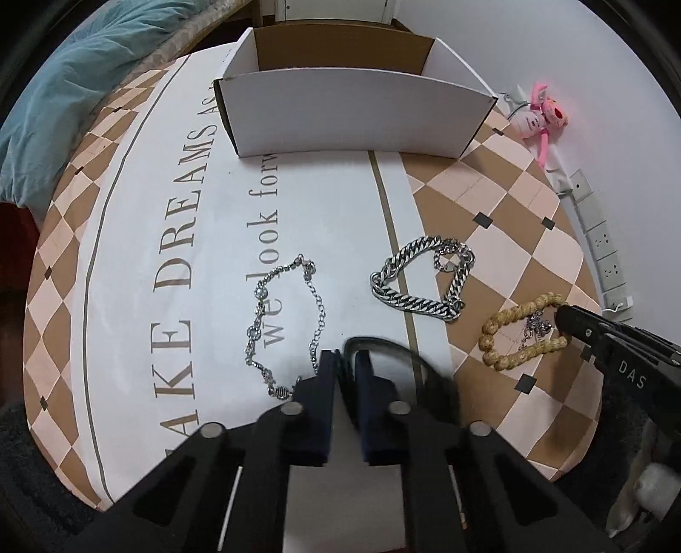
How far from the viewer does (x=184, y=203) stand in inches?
5.83

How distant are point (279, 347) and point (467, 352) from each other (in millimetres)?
106

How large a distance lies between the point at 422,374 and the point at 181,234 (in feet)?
0.551

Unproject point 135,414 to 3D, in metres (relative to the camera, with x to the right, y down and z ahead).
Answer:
(-0.124, 0.076, 0.107)

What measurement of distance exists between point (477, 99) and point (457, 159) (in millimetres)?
65

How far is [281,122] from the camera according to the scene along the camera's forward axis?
0.139 m

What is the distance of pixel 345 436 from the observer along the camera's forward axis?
0.120m

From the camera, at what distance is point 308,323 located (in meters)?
0.135

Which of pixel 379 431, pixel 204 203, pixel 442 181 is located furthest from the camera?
pixel 442 181

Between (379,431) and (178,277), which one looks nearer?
(379,431)

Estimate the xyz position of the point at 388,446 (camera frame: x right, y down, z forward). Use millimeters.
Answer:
(14, 47, 67)

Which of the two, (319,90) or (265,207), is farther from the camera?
(265,207)

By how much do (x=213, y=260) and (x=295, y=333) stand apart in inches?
2.57

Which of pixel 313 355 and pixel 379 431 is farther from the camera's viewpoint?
pixel 313 355

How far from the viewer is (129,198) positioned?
146mm

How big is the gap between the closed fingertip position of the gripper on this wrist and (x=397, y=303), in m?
0.042

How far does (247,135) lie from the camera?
0.143 metres

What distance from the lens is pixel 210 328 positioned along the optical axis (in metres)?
0.129

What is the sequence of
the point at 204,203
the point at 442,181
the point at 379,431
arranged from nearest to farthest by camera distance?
1. the point at 379,431
2. the point at 204,203
3. the point at 442,181

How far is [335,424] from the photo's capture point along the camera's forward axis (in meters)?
0.122

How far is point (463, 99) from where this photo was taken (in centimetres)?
12.3

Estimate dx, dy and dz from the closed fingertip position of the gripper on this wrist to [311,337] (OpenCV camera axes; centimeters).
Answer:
(-1.6, -1.0, 0.3)

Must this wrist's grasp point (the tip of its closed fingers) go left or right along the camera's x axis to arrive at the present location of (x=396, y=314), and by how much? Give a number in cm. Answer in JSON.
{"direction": "right", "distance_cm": 3.0}

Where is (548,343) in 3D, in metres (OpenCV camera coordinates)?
(0.143, 0.037, 0.137)

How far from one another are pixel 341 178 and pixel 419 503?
0.571ft

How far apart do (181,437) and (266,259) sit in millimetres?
115

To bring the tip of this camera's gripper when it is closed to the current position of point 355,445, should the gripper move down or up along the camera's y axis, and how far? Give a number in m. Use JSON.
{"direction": "down", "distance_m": 0.046}
